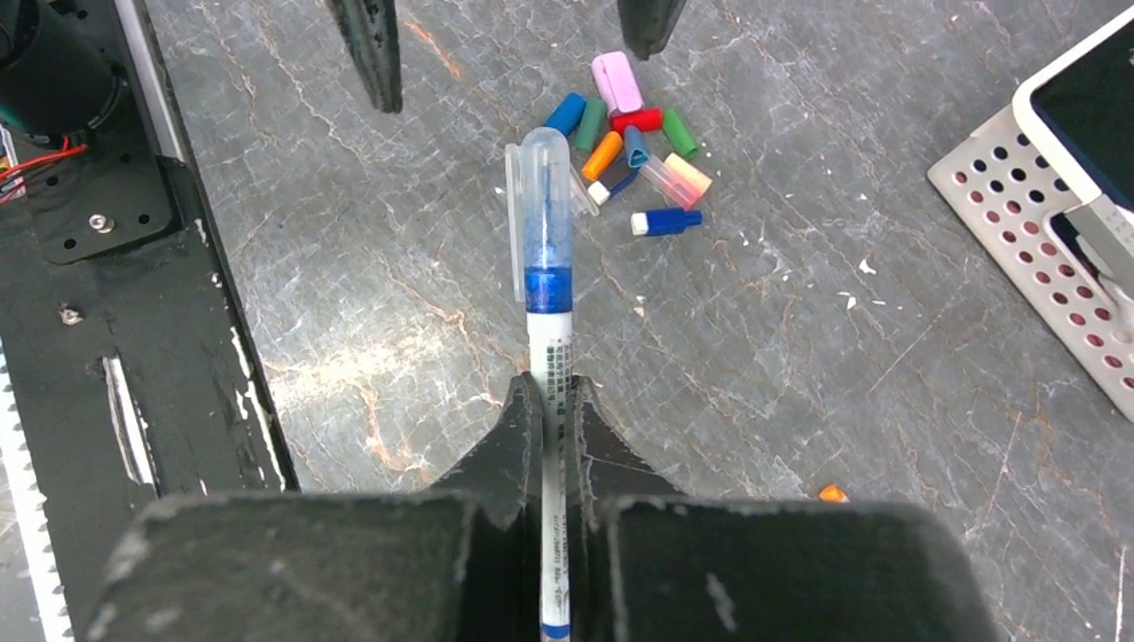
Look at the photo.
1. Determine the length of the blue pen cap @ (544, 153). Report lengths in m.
0.044 m
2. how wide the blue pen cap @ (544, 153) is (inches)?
0.5 in
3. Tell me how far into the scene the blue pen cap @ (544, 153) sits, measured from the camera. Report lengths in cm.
13.6 cm
